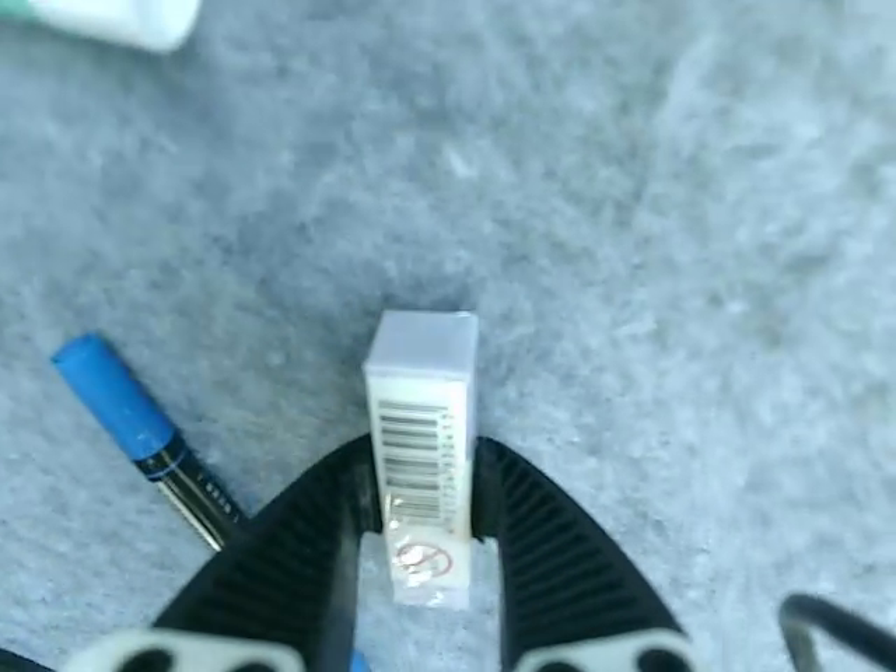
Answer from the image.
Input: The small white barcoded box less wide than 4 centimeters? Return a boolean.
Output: true
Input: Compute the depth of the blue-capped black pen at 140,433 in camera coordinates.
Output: 12.2 centimeters
